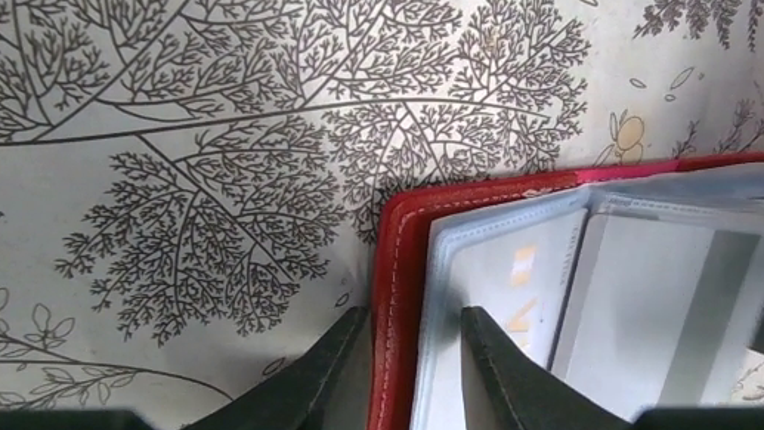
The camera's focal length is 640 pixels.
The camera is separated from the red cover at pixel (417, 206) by 14.2 centimeters.
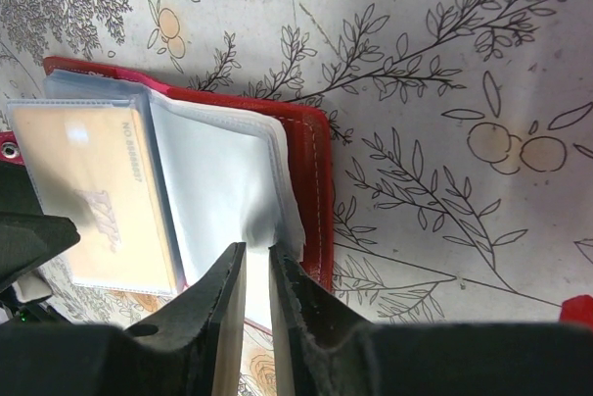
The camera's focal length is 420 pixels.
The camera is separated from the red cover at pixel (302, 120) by 12.0 centimeters.
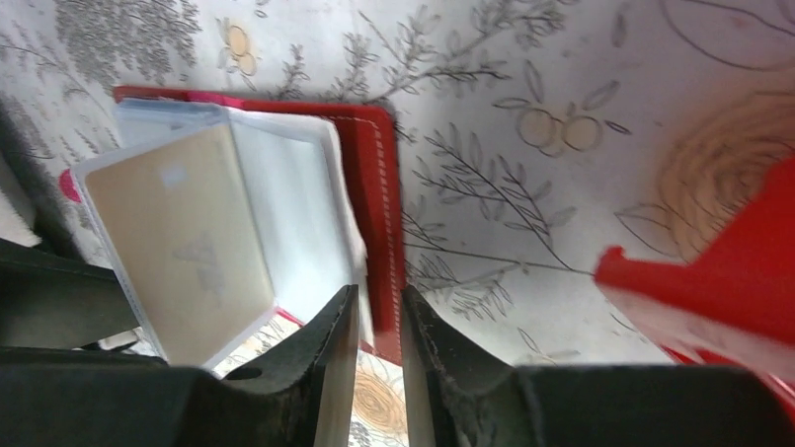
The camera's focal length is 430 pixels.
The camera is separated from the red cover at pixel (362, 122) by 13.0 centimeters.
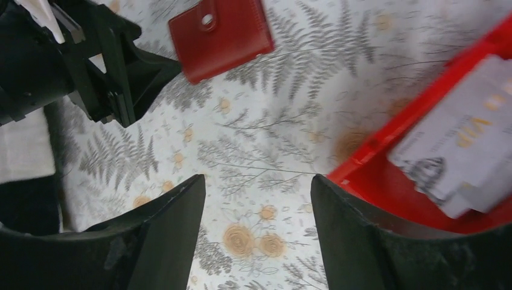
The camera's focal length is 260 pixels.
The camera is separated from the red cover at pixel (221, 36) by 27.2 centimeters.
